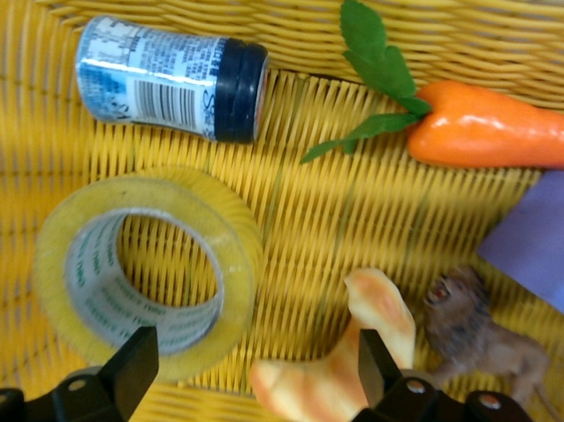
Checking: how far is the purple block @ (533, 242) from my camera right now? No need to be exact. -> 7 in
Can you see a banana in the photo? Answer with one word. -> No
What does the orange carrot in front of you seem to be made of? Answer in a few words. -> Smooth, shiny plastic
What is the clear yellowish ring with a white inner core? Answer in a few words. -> A roll of packing tape
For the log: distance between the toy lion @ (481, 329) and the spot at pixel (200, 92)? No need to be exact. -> 8 in
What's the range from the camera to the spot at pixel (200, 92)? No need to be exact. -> 6 in
